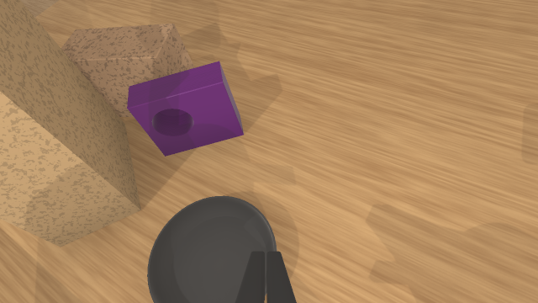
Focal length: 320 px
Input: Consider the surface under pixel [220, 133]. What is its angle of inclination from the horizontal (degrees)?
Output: 90 degrees
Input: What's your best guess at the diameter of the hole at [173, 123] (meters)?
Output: 0.031m
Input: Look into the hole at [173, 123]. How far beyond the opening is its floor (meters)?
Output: 0.023m
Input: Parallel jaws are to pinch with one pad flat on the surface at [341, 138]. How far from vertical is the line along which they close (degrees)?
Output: 0 degrees
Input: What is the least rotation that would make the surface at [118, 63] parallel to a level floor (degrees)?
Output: 89 degrees
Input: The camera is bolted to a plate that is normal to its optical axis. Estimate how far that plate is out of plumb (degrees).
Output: 54 degrees
